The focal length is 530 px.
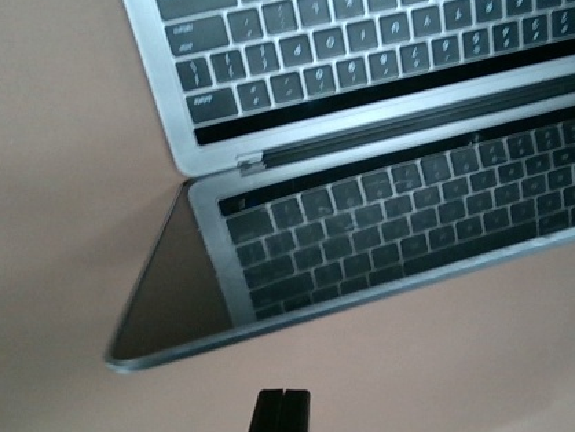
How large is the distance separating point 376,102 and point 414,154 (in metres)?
0.04

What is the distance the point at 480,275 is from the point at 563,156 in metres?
0.14

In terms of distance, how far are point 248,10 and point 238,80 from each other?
3.7 centimetres

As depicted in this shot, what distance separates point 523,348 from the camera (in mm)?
392

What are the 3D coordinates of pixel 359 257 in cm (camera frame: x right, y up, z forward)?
(2.8, -1.6, 20.4)

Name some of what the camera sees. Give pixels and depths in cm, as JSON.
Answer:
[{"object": "laptop", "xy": [396, 19], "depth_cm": 29.4}]

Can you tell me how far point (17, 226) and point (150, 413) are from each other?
0.503ft

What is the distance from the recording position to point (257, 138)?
0.31 meters

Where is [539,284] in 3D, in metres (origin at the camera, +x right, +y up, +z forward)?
(0.182, -0.049, 0.373)

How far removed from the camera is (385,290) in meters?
0.17

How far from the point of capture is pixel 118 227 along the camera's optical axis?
320 millimetres

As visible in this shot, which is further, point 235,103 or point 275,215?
point 235,103

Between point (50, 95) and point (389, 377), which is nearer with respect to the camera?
point (50, 95)

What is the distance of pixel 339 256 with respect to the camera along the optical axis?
0.21 metres

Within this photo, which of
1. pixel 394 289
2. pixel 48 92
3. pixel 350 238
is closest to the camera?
pixel 394 289

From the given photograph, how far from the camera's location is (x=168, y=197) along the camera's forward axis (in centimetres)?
31.7

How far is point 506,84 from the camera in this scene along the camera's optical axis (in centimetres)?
31.7

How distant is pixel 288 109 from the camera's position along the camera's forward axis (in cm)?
30.3
